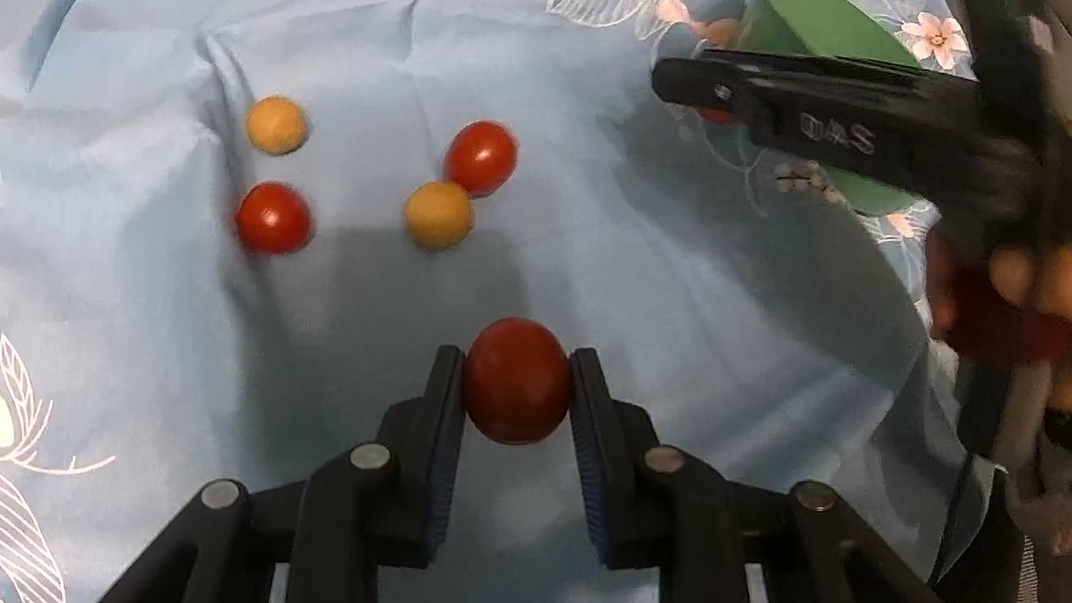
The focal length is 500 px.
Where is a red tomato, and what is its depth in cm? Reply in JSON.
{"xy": [518, 372], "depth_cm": 10.5}
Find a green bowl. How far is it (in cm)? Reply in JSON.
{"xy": [768, 29], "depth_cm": 24.8}
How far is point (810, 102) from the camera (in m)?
0.109
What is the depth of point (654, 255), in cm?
22.1
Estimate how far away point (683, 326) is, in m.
0.203
